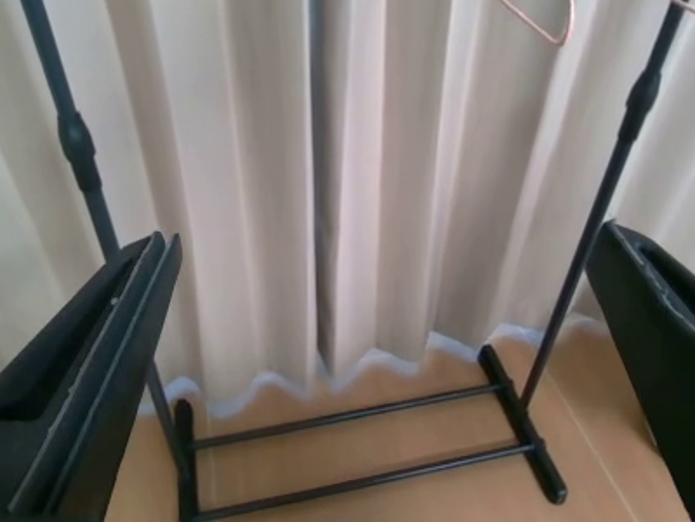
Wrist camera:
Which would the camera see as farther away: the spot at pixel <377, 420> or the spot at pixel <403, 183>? the spot at pixel <377, 420>
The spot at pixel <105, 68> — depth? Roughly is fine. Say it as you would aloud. thirty-two inches
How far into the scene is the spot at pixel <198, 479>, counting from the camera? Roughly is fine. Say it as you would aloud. forty-eight inches
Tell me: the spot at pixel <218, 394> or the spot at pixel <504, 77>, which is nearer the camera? the spot at pixel <504, 77>
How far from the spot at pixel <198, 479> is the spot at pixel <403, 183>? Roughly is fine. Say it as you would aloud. thirty inches
